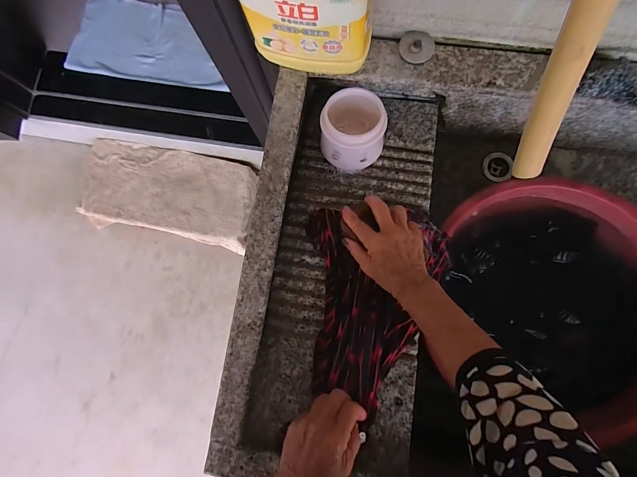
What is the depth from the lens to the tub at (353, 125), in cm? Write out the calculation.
Opposite edges: (351, 87), (351, 172)
Real size parallel to the image plane ≈ 13.0 cm
Apparent size = 172 - 87 = 85 px
Focal length ≈ 320 px
Depth = focal length · real size / apparent size = 320 · 13.0 / 85 = 48.9 cm
